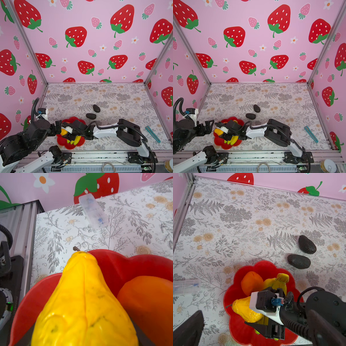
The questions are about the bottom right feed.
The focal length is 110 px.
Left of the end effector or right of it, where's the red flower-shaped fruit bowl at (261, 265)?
I'm going with right.
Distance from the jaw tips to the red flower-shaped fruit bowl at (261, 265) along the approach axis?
26.8 cm or so.
